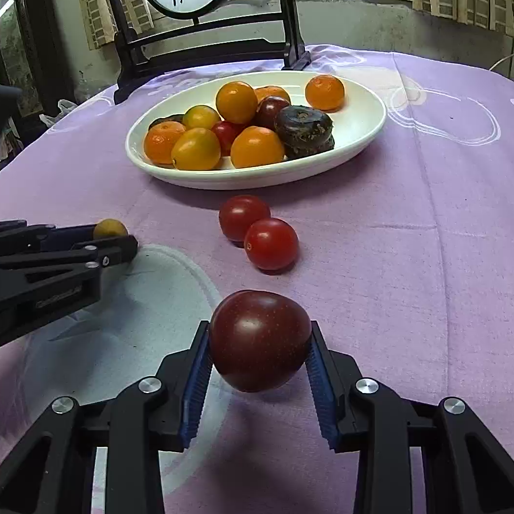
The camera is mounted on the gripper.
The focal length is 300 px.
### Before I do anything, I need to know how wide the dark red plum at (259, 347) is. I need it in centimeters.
3.5

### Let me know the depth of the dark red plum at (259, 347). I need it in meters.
0.093

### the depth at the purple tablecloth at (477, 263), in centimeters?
15.3

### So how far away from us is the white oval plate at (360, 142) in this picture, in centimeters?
19.4

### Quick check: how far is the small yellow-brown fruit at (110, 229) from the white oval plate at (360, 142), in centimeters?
18.9

